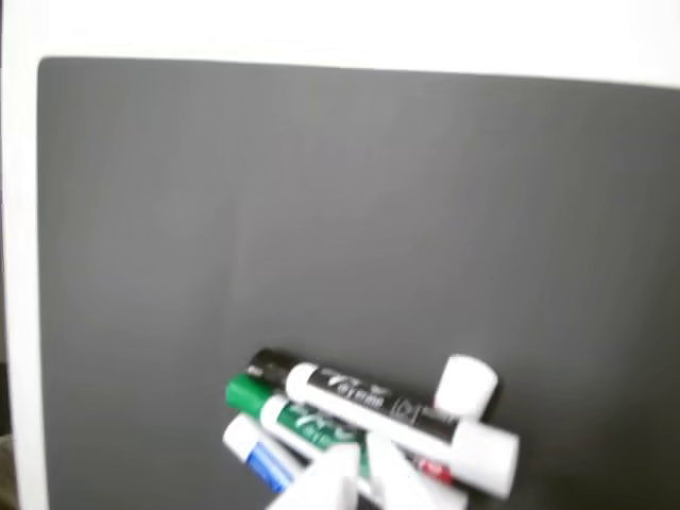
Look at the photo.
Q1. At which pixel can you see the black-capped marker, and how far away, in millimeters?
A1. (373,400), 148 mm

